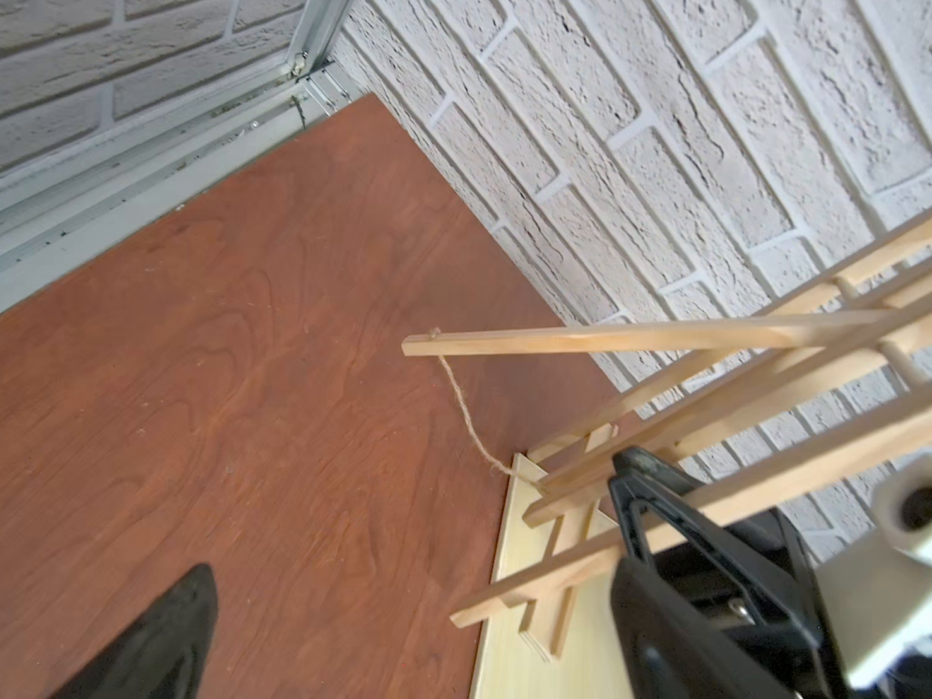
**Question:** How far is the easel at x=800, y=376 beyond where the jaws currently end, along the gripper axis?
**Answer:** About 12.5 cm

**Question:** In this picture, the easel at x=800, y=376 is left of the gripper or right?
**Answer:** Right

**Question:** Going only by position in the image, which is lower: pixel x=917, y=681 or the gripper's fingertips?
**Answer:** Pixel x=917, y=681

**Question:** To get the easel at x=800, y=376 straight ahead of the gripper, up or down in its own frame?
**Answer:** Down

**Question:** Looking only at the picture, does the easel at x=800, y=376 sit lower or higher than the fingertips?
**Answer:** Higher

